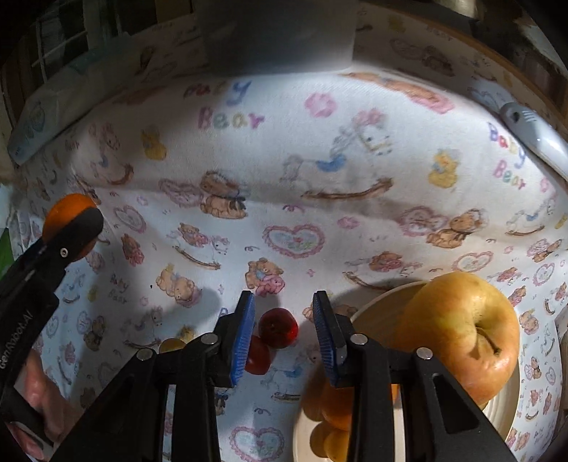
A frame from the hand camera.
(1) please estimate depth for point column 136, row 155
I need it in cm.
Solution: About 9.3 centimetres from the camera.
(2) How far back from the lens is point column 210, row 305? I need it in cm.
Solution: It's roughly 15.8 centimetres from the lens.
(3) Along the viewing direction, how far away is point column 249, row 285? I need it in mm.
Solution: It's roughly 161 millimetres from the lens.
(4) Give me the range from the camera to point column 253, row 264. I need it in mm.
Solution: Point column 253, row 264 sits about 153 millimetres away.
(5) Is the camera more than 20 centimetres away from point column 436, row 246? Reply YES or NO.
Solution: NO
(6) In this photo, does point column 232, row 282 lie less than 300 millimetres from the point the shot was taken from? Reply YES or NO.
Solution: YES
